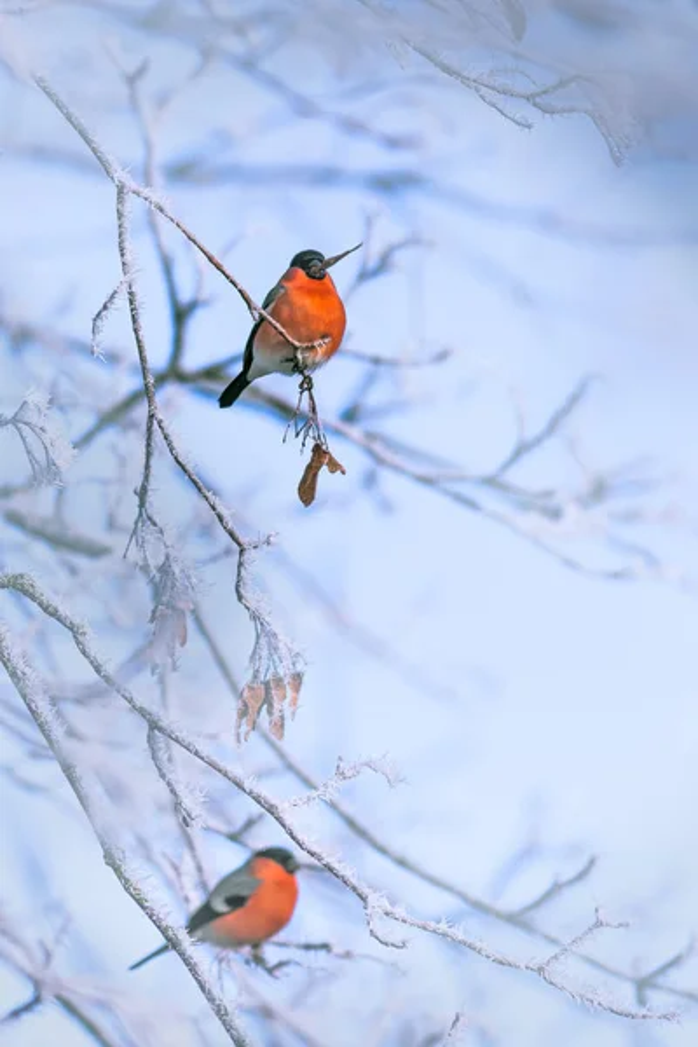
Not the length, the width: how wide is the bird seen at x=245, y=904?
A grasp on the bird seen at x=245, y=904 requires a jaw opening of about 6 cm.
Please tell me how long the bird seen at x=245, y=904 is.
End to end, the bird seen at x=245, y=904 spans about 15 cm.
